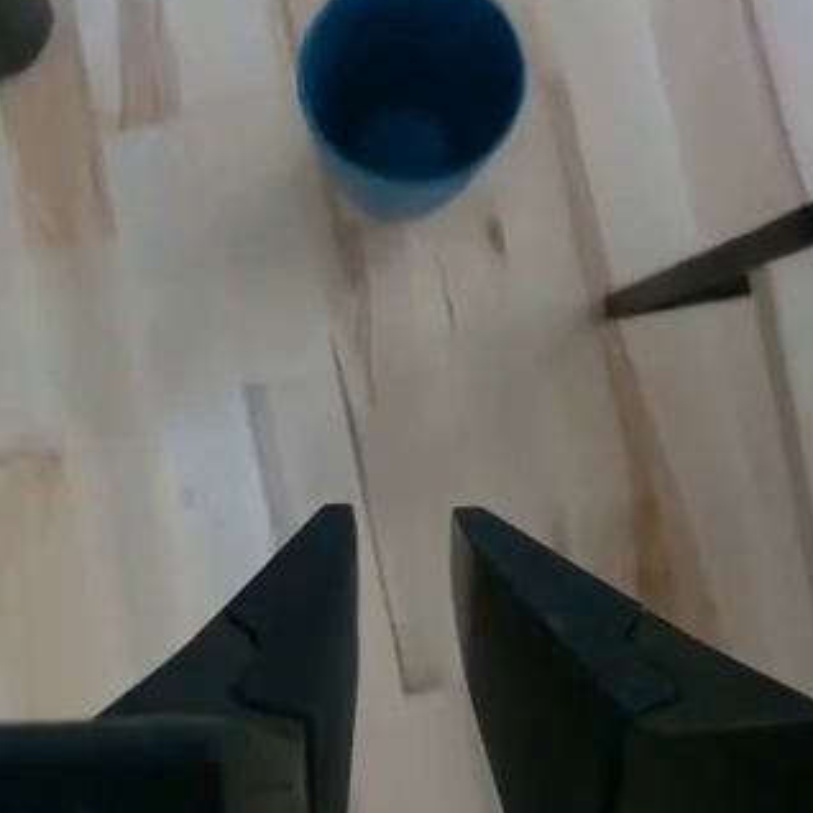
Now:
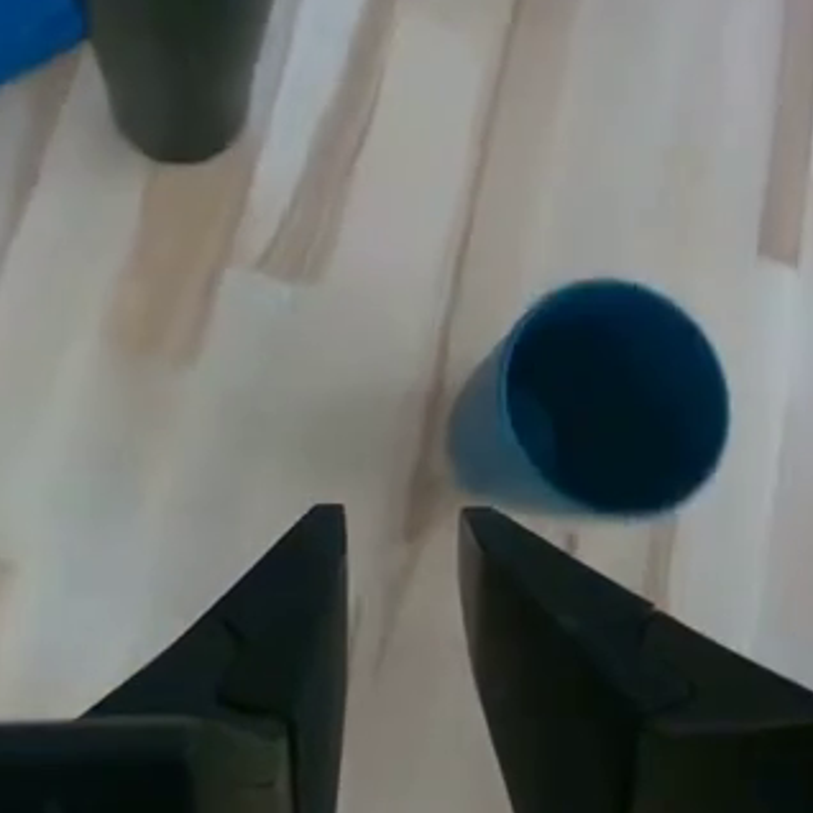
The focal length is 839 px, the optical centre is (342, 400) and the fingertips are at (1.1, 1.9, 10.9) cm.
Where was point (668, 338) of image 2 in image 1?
out of view
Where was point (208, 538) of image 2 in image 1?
[196, 363]
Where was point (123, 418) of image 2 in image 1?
[83, 300]
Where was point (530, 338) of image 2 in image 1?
[335, 59]
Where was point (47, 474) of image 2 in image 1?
[49, 372]
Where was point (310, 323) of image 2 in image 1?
[190, 147]
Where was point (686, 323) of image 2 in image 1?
out of view
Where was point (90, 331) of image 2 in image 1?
[22, 245]
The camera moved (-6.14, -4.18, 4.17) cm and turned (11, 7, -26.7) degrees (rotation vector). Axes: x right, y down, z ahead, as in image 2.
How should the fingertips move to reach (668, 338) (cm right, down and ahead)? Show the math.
Match in image 1: out of view, so can't triangulate
Depth by eye ~ 28.5 cm
Right of the camera = (x - centre x) * depth / focal length = (668 - 342) * 28.5 / 839 = 11.1 cm
Down from the camera = (y - centre y) * depth / focal length = (338 - 400) * 28.5 / 839 = -2.1 cm
Offset = (right, down, depth) - fingertips = (11.1, -2.1, 28.5) - (1.1, 1.9, 10.9) = (10.0, -4.0, 17.6) cm
Is that point where the fingertips would close? no
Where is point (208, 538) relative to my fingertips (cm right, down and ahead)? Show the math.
Match in image 1: (196, 363)
Lens distortion: small
Without the rotation = (196, 363) rotated by (-11, -7, 26.7) degrees = (87, 432)
Disparity in x = 87 - 208 = -121 px
Pixels from centre = 87 - 342 = -255 px
Depth = (focal length * move right - pixels from centre * move ahead) / disparity = (839 * (-6.14) - (-255) * 4.17) / (-121) = (-5151.46 - (-1063.35)) / (-121) = -4088.11 / (-121) = 33.8 cm
Right of the camera = (x - centre x) * depth / focal length = (208 - 342) * 33.8 / 839 = -5.4 cm
Down from the camera = (y - centre y) * depth / focal length = (538 - 400) * 33.8 / 839 = 5.6 cm
Offset = (right, down, depth) - fingertips = (-5.4, 5.6, 33.8) - (1.1, 1.9, 10.9) = (-6.5, 3.7, 22.9) cm
Is that point where the fingertips would close? no
